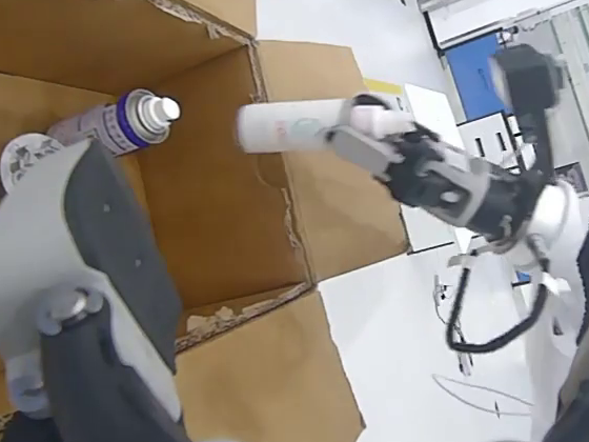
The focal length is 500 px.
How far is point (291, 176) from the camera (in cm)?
44.1
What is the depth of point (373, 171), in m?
0.356
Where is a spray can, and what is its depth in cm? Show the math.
Pixel: (135, 121)
Opposite edges: (107, 105), (127, 152)
Span in pixels = sqrt((127 - 107)**2 + (152 - 105)**2) = 51 px
Physical span ~ 3.9 cm
Distance = focal length * physical span / span in pixels = 500 * 3.9 / 51 = 38.2 cm
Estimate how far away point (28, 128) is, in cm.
39.2
